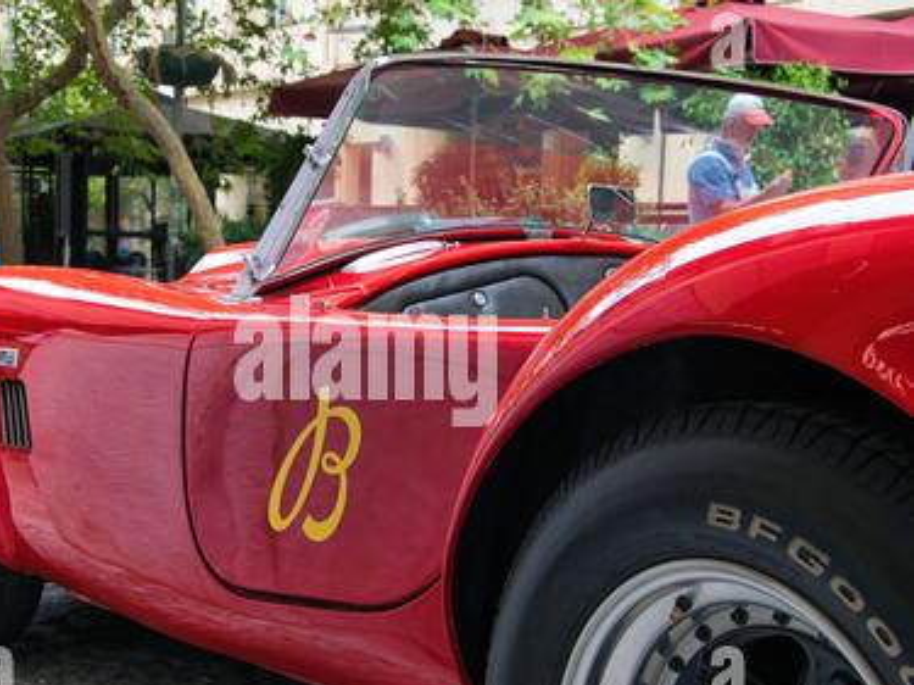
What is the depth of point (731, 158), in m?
2.945
